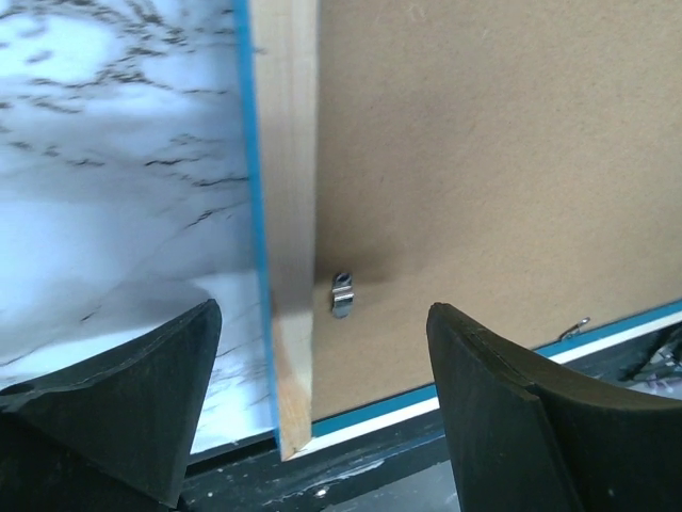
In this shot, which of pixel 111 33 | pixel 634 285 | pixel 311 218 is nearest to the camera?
pixel 111 33

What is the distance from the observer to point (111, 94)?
97mm

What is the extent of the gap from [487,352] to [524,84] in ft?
0.314

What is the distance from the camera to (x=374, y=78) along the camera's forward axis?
0.119 meters

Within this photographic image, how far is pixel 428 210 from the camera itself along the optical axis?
162 millimetres

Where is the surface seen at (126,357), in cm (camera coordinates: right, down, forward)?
(-4.8, 2.1, 9.2)

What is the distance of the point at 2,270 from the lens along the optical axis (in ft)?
0.375

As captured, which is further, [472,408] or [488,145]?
[488,145]

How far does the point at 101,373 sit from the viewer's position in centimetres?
8.3

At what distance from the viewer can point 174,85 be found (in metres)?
0.101

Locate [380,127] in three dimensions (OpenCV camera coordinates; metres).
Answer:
(0.012, -0.042, 0.130)

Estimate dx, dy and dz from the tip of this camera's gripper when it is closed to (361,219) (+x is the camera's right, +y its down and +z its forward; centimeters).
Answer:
(1.3, -3.4, 0.2)

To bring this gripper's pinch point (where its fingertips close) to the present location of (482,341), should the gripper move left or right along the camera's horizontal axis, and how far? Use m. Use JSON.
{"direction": "right", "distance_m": 0.040}

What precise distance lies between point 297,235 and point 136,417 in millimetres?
69

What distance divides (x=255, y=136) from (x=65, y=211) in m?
0.055

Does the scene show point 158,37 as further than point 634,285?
No

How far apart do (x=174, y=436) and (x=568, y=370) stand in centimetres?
9.5

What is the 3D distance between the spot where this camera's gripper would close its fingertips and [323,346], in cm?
4.8

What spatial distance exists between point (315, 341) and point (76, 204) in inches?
4.33

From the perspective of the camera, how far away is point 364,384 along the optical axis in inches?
9.06

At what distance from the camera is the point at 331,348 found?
0.644 feet

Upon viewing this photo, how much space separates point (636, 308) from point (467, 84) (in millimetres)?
270

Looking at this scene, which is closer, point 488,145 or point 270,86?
point 270,86

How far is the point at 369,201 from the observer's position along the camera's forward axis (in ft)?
0.483

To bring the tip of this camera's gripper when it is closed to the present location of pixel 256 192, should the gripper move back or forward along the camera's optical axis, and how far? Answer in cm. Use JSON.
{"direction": "back", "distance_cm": 2.5}

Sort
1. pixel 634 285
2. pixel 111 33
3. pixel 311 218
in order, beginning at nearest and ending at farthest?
pixel 111 33
pixel 311 218
pixel 634 285

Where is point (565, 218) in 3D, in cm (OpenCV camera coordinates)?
(10.7, -2.1, 19.9)
